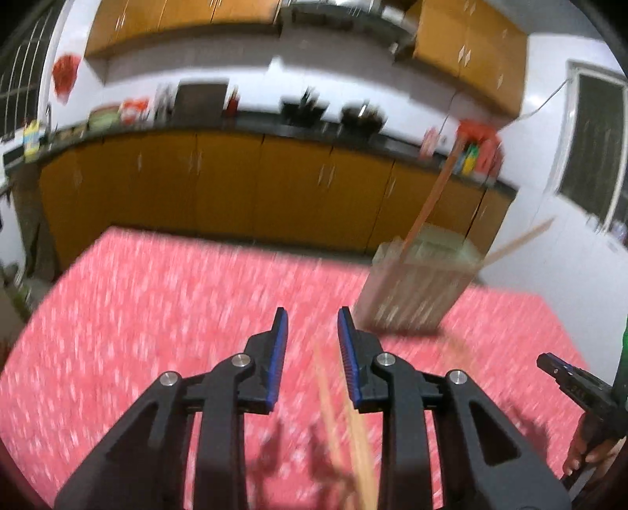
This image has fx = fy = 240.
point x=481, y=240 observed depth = 166.1 cm
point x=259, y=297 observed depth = 34.6 cm
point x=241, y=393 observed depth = 6.4 cm
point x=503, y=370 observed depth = 28.6 cm
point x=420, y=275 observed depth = 25.9 cm
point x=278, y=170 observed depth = 129.5 cm
